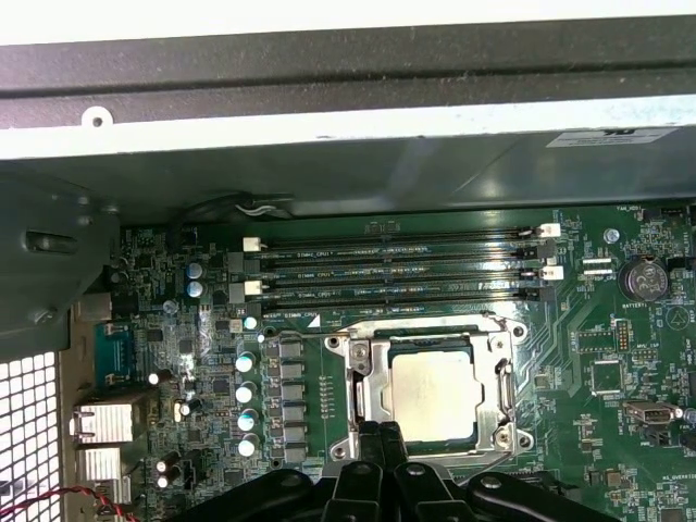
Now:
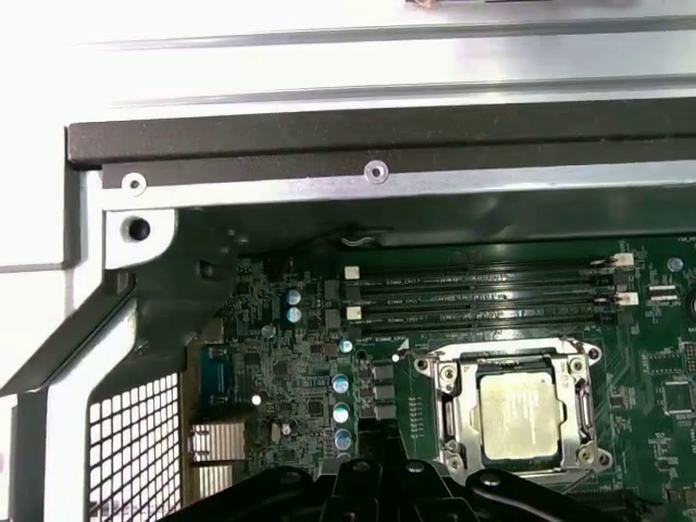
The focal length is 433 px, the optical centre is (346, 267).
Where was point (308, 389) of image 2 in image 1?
[213, 368]
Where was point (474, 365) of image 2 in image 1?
[387, 344]
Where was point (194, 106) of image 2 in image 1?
hidden
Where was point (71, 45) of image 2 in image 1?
out of view
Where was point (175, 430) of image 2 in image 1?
[51, 412]
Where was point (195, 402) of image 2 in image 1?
[84, 382]
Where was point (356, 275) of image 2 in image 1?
[255, 247]
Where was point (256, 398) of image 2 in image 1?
[152, 377]
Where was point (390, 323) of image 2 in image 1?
[301, 298]
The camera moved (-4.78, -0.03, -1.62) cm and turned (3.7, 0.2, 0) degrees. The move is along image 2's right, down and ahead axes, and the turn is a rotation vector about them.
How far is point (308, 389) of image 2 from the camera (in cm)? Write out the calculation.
Match in image 1: (213, 368)
Lens distortion: small
Corrected for the turn = (213, 368) rotated by (-3.7, -0.2, 0) degrees = (209, 398)
Shift in x = 209 − 308 = -99 px
Pixels from centre = 209 − 346 = -137 px
Depth = (focal length × move right − pixels from centre × move ahead) ÷ shift = (433 × (-4.78) − (-137) × (-1.62)) ÷ (-99) = (-2069.74 − 221.94) ÷ (-99) = -2291.68 ÷ (-99) = 23.1 cm
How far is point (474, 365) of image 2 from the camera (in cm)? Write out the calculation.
Match in image 1: (387, 344)
Lens distortion: small
Corrected for the turn = (387, 344) rotated by (-3.7, -0.2, 0) degrees = (386, 373)
Shift in x = 386 − 474 = -88 px
Pixels from centre = 386 − 346 = 40 px
Depth = (focal length × move right − pixels from centre × move ahead) ÷ shift = (433 × (-4.78) − 40 × (-1.62)) ÷ (-88) = (-2069.74 − (-64.8)) ÷ (-88) = -2004.94 ÷ (-88) = 22.8 cm
